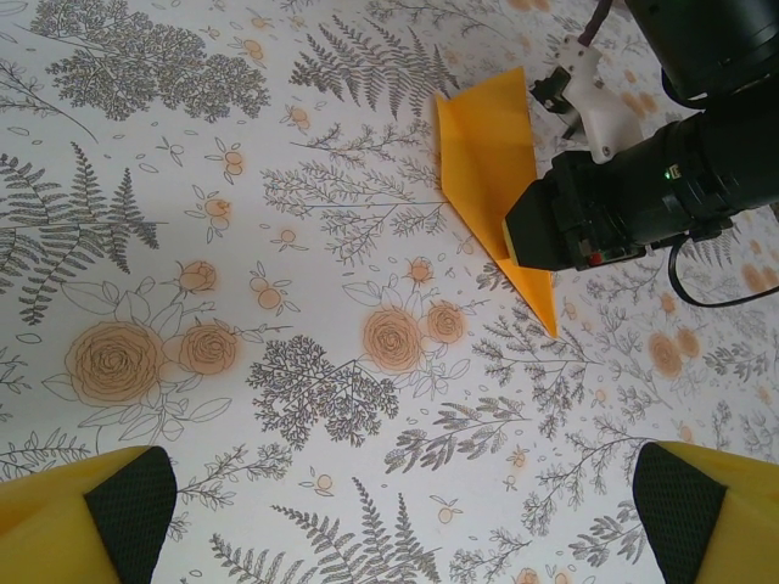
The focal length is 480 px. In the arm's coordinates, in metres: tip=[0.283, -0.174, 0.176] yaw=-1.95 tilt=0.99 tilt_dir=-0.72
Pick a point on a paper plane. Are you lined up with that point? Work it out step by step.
Paper plane: at (485, 158)
Where the gripper would land if lowered vertically: (248, 499)
Gap right in the picture ≈ 0.151 m
Gap up in the picture ≈ 0.251 m
Picture right, in the arm's axes = (cos(yaw), sin(yaw)) = (cos(-1.95), sin(-1.95)) = (-0.370, -0.929)
Picture up, in the arm's axes = (-sin(yaw), cos(yaw)) = (0.929, -0.370)
Move = gap right * picture right + gap up * picture up = 0.151 * (-0.370, -0.929) + 0.251 * (0.929, -0.370) = (0.177, -0.233) m
Goal = tip + move = (0.283, -0.174) + (0.177, -0.233) = (0.460, -0.407) m
Length of the move = sqrt(0.177^2 + (-0.233)^2) = 0.293 m
Lined up (within 0.02 m)? 0.293 >= 0.02, so no
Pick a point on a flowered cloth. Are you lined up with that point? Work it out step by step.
Flowered cloth: at (244, 304)
Where the gripper would land if lowered vertically: (248, 499)
Gap right in the picture ≈ -0.015 m
Gap up in the picture ≈ 0.097 m
Picture right, in the arm's axes = (cos(yaw), sin(yaw)) = (cos(-1.95), sin(-1.95)) = (-0.370, -0.929)
Picture up, in the arm's axes = (-sin(yaw), cos(yaw)) = (0.929, -0.370)
Move = gap right * picture right + gap up * picture up = -0.015 * (-0.370, -0.929) + 0.097 * (0.929, -0.370) = (0.096, -0.022) m
Goal = tip + move = (0.283, -0.174) + (0.096, -0.022) = (0.379, -0.196) m
Length of the move = sqrt(0.096^2 + (-0.022)^2) = 0.098 m
Lined up (within 0.02 m)? 0.098 >= 0.02, so no
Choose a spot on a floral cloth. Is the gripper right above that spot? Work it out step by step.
Floral cloth: at (244, 402)
Where the gripper would land if lowered vertically: (248, 499)
Gap right in the picture ≈ -0.008 m
Gap up in the picture ≈ 0.045 m
Picture right, in the arm's axes = (cos(yaw), sin(yaw)) = (cos(-1.95), sin(-1.95)) = (-0.370, -0.929)
Picture up, in the arm's axes = (-sin(yaw), cos(yaw)) = (0.929, -0.370)
Move = gap right * picture right + gap up * picture up = -0.008 * (-0.370, -0.929) + 0.045 * (0.929, -0.370) = (0.045, -0.009) m
Goal = tip + move = (0.283, -0.174) + (0.045, -0.009) = (0.328, -0.183) m
Length of the move = sqrt(0.045^2 + (-0.009)^2) = 0.046 m
Lined up (within 0.02 m)? 0.046 >= 0.02, so no
